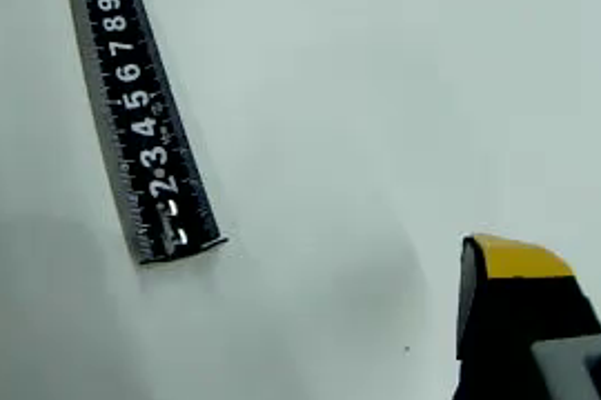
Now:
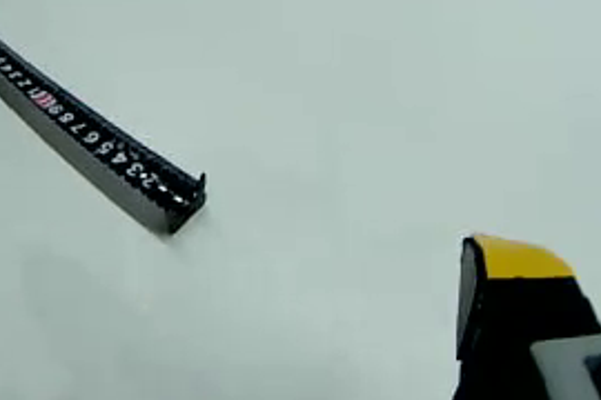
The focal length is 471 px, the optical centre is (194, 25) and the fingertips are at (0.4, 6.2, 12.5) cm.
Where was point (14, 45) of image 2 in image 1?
out of view
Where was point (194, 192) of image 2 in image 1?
[204, 232]
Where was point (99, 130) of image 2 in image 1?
[143, 66]
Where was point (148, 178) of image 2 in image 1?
[162, 181]
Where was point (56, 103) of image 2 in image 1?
out of view
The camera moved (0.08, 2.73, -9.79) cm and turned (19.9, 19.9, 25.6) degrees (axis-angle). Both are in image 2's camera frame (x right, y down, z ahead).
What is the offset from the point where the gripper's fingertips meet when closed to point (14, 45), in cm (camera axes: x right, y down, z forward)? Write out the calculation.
Match in image 1: out of view, so can't triangulate
Depth by eye ≈ 29.3 cm
Right of the camera ≈ -11.8 cm
Down from the camera ≈ 1.3 cm
Offset = (right, down, depth) − fingertips = (-11.8, 1.3, 29.3) − (0.4, 6.2, 12.5) = (-12.2, -4.9, 16.8) cm
Would closing now pinch that exact spot? no
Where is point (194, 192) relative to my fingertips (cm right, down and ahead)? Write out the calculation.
Match in image 1: (204, 232)
Lens distortion: large, but it has little effect on this depth
Without the rotation = (204, 232) rotated by (-19.9, -19.9, -25.6) degrees = (181, 483)
Shift in y = 483 − 192 = 291 px
Pixels from centre = 483 − 25 = 458 px
Depth = (focal length × move down − pixels from centre × move ahead) ÷ shift = (471 × 2.73 − 458 × (-9.79)) ÷ 291 = (1285.83 − (-4483.82)) ÷ 291 = 5769.65 ÷ 291 = 19.8 cm
Right of the camera ≈ 0.0 cm
Down from the camera ≈ 7.4 cm
Offset = (right, down, depth) − fingertips = (0.0, 7.4, 19.8) − (0.4, 6.2, 12.5) = (-0.4, 1.2, 7.3) cm
Would closing now pinch that exact spot? no
